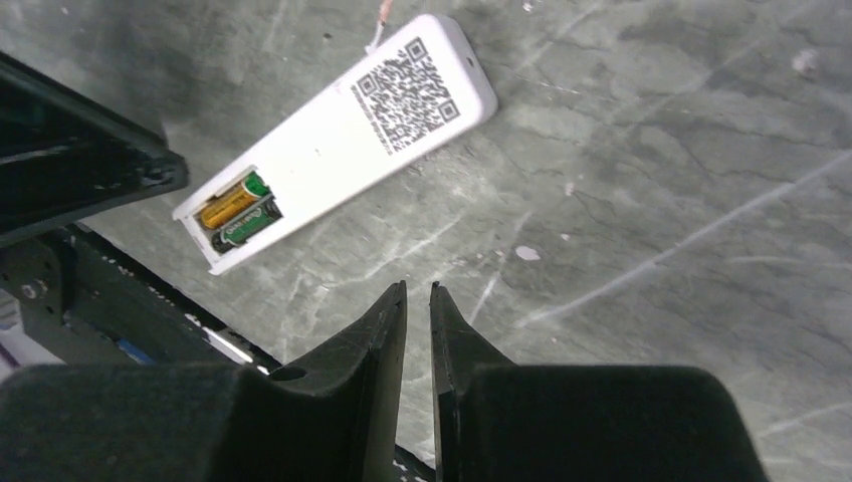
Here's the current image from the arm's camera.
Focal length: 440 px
Rotate the picture 90 degrees clockwise: which edge, bottom or top, is the battery at (243, 195) now closer to? Answer: top
Seen from the camera, does reaching the white remote control from its left put the hand between the battery at (243, 195) and the white remote control? Answer: yes
